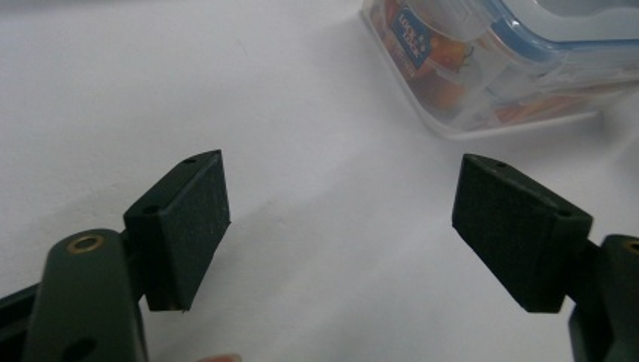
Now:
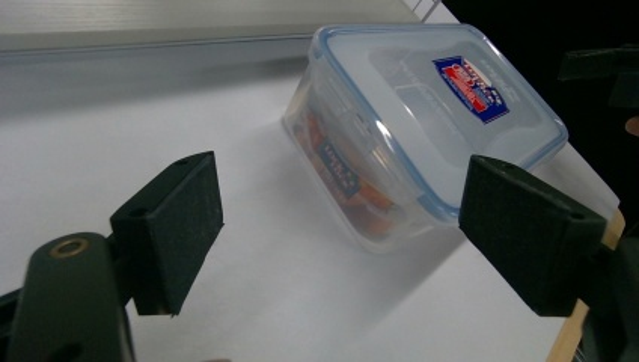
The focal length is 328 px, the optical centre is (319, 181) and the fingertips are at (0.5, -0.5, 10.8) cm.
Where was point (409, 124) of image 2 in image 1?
out of view
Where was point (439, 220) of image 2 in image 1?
[533, 60]
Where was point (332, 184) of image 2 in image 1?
[402, 59]
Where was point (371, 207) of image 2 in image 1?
[441, 70]
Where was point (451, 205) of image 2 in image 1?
[547, 38]
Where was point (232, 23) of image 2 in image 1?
out of view
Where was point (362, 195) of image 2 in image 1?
[432, 58]
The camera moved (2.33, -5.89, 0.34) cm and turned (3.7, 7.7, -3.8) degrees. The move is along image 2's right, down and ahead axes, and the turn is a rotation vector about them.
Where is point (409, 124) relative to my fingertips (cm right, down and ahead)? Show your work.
Match in image 1: out of view, so can't triangulate
Depth by eye ≈ 16.3 cm
Right of the camera = (x - centre x) · depth / focal length = (409 - 319) · 16.3 / 328 = 4.5 cm
Down from the camera = (y - centre y) · depth / focal length = (124 - 181) · 16.3 / 328 = -2.8 cm
Offset = (right, down, depth) - fingertips = (4.5, -2.8, 16.3) - (0.5, -0.5, 10.8) = (4.0, -2.3, 5.5) cm
Would the fingertips close on that exact spot? no
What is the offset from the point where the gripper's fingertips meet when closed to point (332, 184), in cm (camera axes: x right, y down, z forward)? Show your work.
Match in image 1: (402, 59)
Lens distortion: small
Corrected for the turn = (402, 59) rotated by (-3.7, -7.7, 3.8) degrees = (362, 89)
Shift in y = 89 - 184 = -95 px
Pixels from centre = 89 - 181 = -92 px
Depth = (focal length · move down - pixels from centre · move ahead) / shift = (328 · (-5.89) - (-92) · 0.34) / (-95) = (-1931.92 - (-31.28)) / (-95) = -1900.64 / (-95) = 20.0 cm
Right of the camera = (x - centre x) · depth / focal length = (332 - 319) · 20.0 / 328 = 0.8 cm
Down from the camera = (y - centre y) · depth / focal length = (184 - 181) · 20.0 / 328 = 0.2 cm
Offset = (right, down, depth) - fingertips = (0.8, 0.2, 20.0) - (0.5, -0.5, 10.8) = (0.3, 0.7, 9.2) cm
Would the fingertips close on that exact spot? no
